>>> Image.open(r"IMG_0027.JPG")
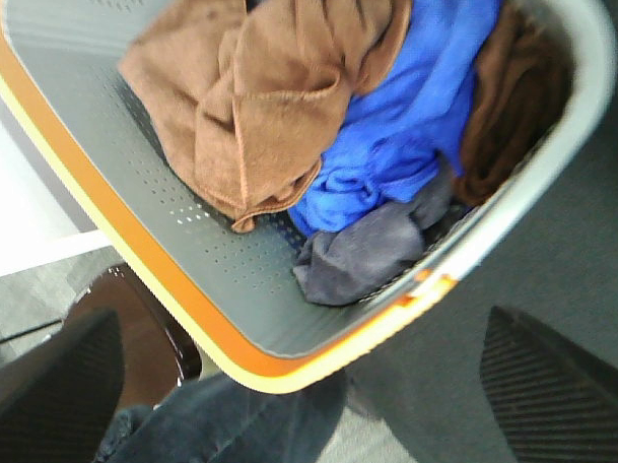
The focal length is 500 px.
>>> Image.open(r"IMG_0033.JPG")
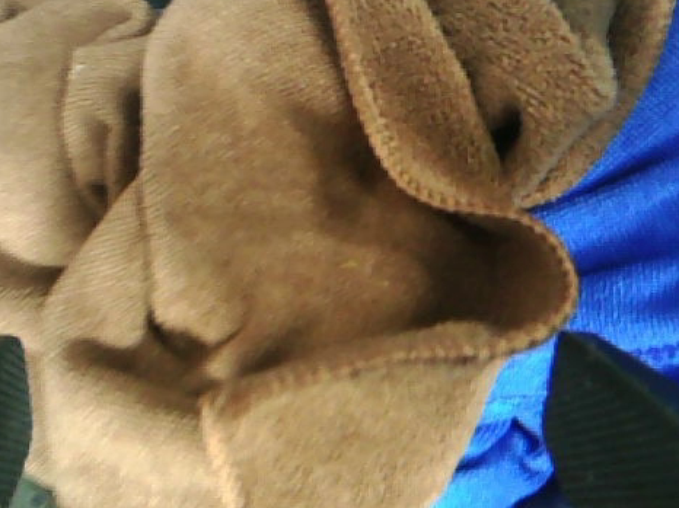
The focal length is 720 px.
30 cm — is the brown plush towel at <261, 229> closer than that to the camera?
Yes.

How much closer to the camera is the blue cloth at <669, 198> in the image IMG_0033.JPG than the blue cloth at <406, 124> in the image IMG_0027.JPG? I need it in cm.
14.1 cm.

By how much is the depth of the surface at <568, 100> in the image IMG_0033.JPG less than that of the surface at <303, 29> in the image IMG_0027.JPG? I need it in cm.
17.2 cm.

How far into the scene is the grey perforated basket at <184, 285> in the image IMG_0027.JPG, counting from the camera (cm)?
Approximately 29.9 cm.

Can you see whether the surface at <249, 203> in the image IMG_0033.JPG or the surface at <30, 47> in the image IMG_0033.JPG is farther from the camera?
The surface at <30, 47> in the image IMG_0033.JPG.

